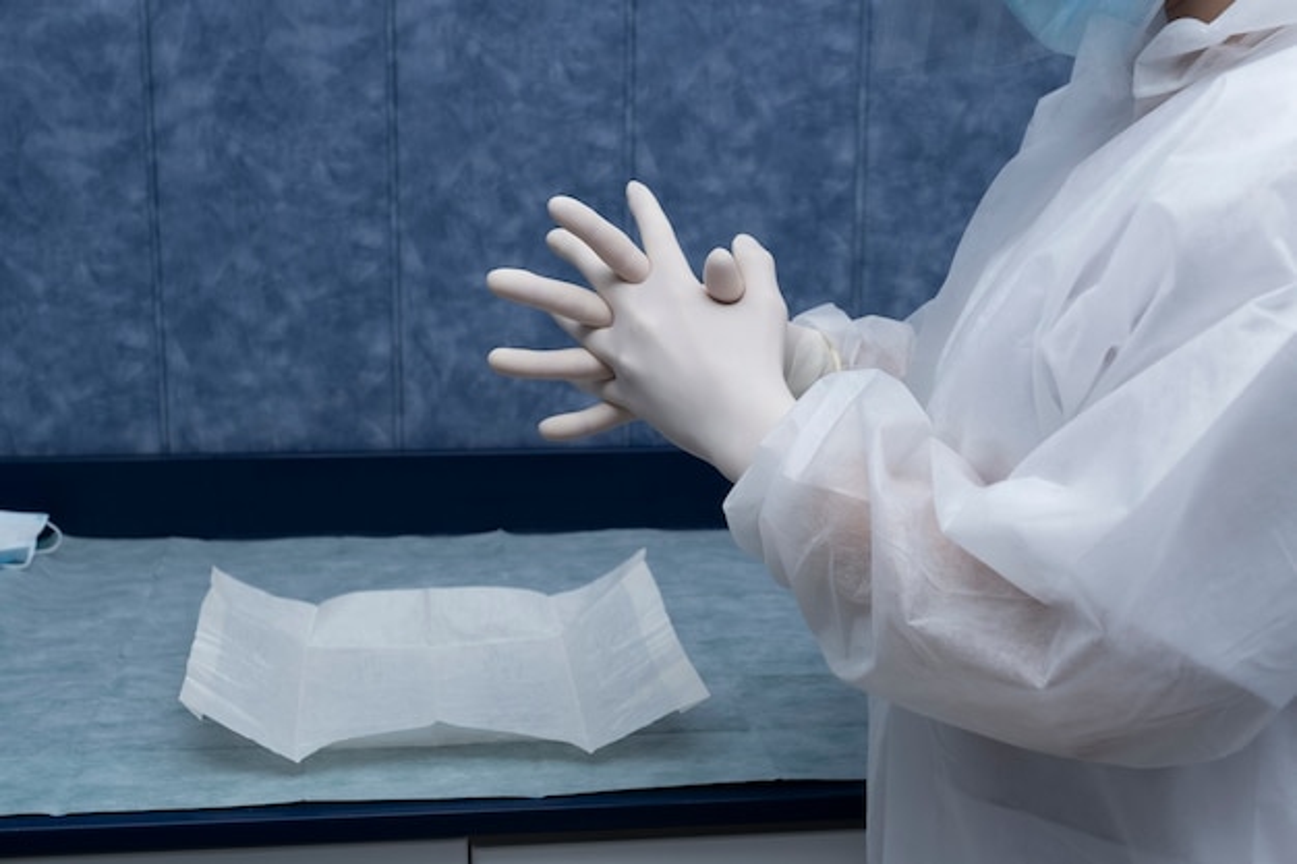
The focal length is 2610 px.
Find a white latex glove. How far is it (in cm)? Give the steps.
Pixel: (688, 344)
Edge pixels: (560, 210), (755, 452)
Size in pixels = √((755 - 560)² + (452 - 210)²) = 311 px
Physical size ≈ 17.1 cm
Distance = focal length × physical size / size in pixels = 2610 × 17.1 / 311 = 143.5 cm
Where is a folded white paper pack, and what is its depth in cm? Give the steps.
Pixel: (438, 664)
Edge pixels: (185, 676), (686, 659)
Size in pixels = √((686 - 185)² + (676 - 659)²) = 501 px
Physical size ≈ 33.1 cm
Distance = focal length × physical size / size in pixels = 2610 × 33.1 / 501 = 172.4 cm
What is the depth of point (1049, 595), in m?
1.233
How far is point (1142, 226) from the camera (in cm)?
124.5
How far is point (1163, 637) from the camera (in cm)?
121.1
